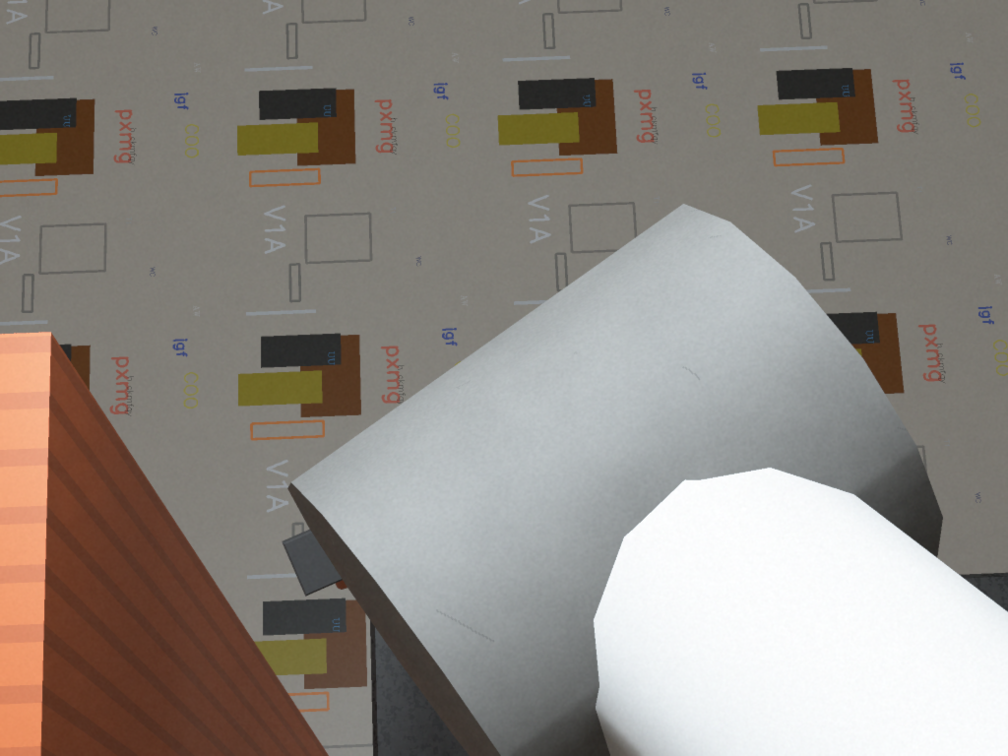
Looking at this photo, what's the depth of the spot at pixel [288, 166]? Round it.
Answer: 183 cm.
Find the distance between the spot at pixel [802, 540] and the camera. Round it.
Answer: 37 cm.
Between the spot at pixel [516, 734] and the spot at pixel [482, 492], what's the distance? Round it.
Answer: 4 cm.
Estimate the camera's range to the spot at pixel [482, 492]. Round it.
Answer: 39 cm.
